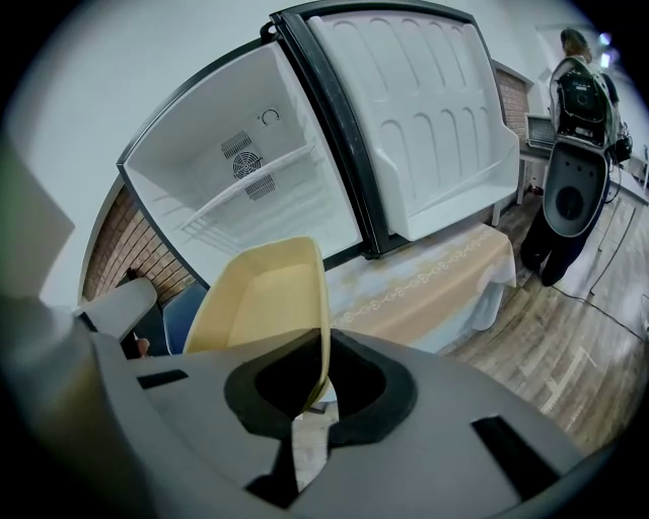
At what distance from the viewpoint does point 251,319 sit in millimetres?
153

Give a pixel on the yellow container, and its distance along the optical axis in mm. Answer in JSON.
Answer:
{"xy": [266, 304], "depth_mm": 159}

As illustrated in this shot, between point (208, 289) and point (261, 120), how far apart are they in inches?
18.96

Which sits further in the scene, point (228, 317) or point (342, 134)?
point (342, 134)

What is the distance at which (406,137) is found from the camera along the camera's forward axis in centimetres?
19.3

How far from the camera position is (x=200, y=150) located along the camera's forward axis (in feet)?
1.08

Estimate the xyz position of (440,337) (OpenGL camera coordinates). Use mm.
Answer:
(222, -157, -234)

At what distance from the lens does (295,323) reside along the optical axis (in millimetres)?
142

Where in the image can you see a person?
(555,252)

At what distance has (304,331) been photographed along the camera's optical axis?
0.10 m

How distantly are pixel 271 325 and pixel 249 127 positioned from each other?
0.50 meters

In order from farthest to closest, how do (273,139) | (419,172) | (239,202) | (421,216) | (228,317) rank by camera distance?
(239,202) > (273,139) > (421,216) > (419,172) > (228,317)

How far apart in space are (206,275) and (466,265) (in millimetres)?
573

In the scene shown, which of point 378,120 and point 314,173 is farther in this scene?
point 314,173

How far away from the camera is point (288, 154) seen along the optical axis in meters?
0.26

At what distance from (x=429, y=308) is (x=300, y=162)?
47.9 cm

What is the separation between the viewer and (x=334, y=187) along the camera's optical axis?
29.5cm

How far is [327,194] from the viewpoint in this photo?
470 millimetres

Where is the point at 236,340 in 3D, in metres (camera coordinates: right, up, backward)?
(-0.097, -0.093, -0.142)
